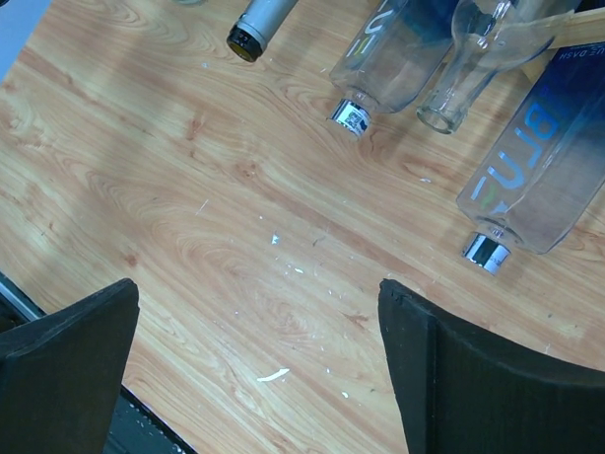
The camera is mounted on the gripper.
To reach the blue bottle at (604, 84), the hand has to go right.
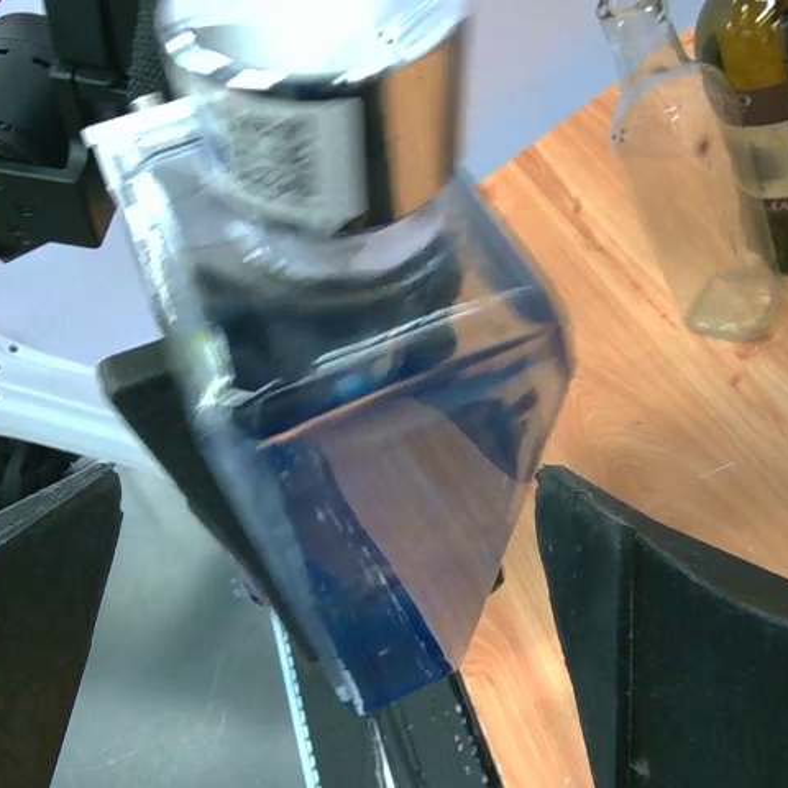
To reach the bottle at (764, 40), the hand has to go right.
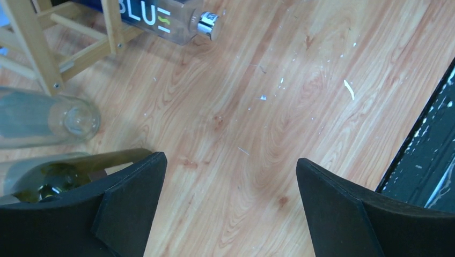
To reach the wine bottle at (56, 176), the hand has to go left.
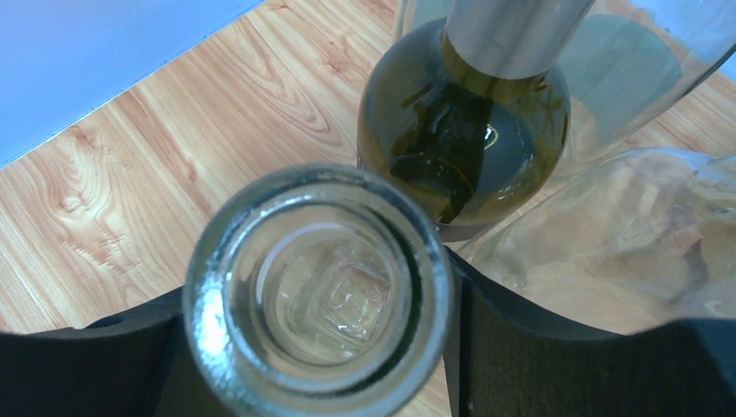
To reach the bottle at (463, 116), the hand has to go right.
